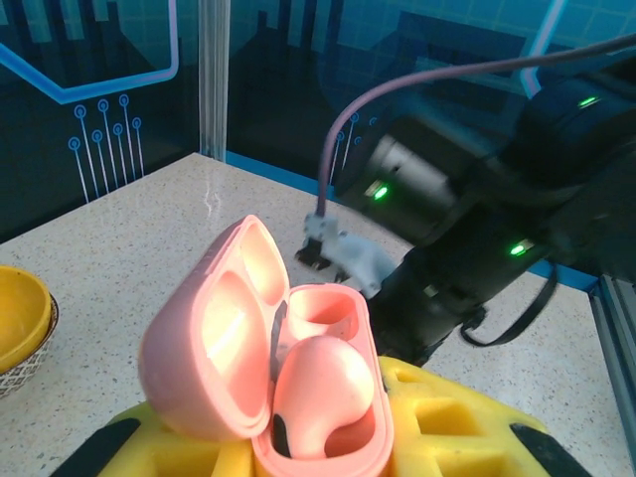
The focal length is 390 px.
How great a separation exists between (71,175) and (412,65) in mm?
514

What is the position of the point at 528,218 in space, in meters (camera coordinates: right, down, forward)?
(0.108, -0.010, 0.197)

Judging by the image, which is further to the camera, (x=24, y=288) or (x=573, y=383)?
(x=573, y=383)

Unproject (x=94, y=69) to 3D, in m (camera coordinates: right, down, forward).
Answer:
(-0.294, -0.222, 0.504)

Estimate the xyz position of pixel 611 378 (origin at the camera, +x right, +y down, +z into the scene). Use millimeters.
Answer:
(338, 161, 440)

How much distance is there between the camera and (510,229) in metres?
0.205

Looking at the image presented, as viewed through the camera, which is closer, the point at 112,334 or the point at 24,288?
the point at 24,288

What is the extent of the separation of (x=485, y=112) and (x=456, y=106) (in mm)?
42

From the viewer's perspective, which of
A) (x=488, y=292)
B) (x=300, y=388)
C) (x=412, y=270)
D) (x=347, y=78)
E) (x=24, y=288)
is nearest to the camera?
(x=300, y=388)

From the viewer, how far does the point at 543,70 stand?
516 mm

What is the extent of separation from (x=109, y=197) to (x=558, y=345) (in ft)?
2.111

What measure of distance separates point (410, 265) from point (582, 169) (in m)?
0.110

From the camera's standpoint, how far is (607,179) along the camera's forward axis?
0.166 metres

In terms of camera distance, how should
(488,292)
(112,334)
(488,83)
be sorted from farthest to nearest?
(488,83) > (112,334) > (488,292)

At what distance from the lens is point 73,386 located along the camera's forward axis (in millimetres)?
333

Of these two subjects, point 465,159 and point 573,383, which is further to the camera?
point 573,383

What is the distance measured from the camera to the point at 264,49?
2.150ft

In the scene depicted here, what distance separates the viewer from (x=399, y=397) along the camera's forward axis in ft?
0.221

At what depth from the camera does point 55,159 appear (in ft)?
1.627

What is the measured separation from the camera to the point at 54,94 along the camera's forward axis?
0.467 meters

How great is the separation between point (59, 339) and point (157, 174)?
0.351 metres

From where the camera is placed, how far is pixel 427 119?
0.190m

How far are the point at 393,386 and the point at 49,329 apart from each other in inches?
13.16
